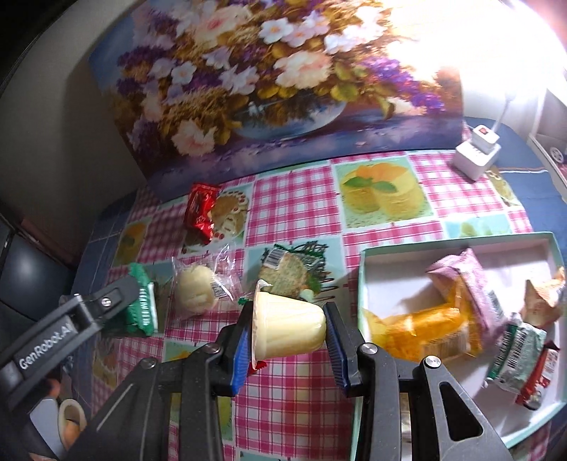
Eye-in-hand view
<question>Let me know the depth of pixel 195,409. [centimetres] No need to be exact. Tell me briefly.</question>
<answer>From where the picture was taken, pixel 195,409 is about 5 centimetres away.</answer>
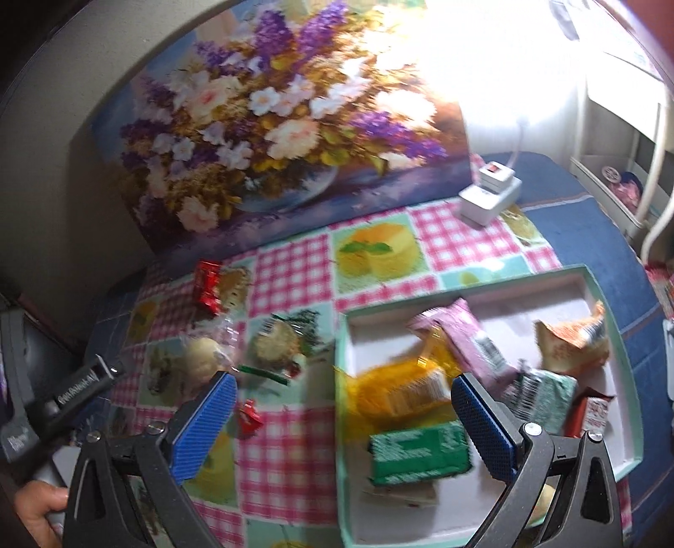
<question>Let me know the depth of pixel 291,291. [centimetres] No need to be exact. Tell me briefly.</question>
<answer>From where the picture was taken, pixel 291,291 is about 34 centimetres away.</answer>
